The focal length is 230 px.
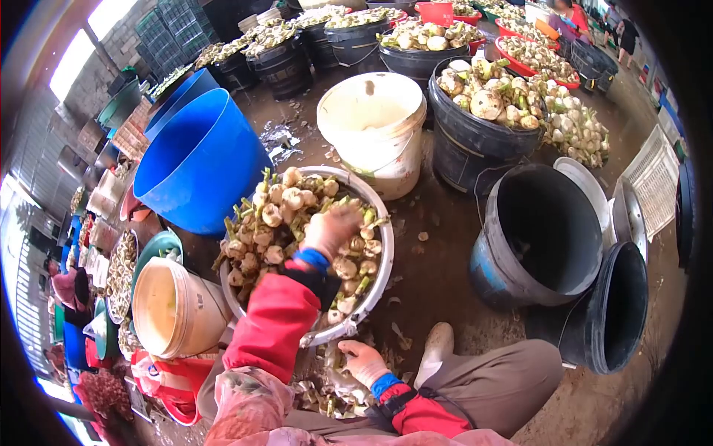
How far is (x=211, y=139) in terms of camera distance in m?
0.608

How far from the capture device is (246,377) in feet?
0.659

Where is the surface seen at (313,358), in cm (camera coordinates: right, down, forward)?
(-11.4, 47.2, 65.1)

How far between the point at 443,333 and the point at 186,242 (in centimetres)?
123.5

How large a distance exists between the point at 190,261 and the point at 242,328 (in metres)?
0.933

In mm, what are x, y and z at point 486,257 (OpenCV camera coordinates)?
(323, 93, 452)

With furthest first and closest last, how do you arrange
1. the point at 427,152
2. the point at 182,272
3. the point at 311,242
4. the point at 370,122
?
1. the point at 427,152
2. the point at 370,122
3. the point at 182,272
4. the point at 311,242

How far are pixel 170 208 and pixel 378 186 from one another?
76.1cm

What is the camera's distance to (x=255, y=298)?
0.306 metres

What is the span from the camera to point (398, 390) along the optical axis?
0.318 m

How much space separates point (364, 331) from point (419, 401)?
34.6cm

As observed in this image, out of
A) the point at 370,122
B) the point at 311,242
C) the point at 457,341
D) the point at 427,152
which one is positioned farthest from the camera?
the point at 427,152

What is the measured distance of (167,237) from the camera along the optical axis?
0.883 metres

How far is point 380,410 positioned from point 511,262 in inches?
14.29

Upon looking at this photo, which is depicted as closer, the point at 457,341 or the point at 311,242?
the point at 311,242

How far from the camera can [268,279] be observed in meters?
0.327

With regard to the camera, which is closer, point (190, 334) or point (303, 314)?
point (303, 314)

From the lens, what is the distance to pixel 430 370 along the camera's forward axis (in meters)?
0.448

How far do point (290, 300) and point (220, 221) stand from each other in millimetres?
593

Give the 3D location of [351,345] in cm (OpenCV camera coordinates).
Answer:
(0.9, 27.5, 43.4)

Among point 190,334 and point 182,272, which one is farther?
point 182,272

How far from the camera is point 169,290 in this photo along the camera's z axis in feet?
1.725

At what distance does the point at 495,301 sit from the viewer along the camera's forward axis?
55.7 centimetres
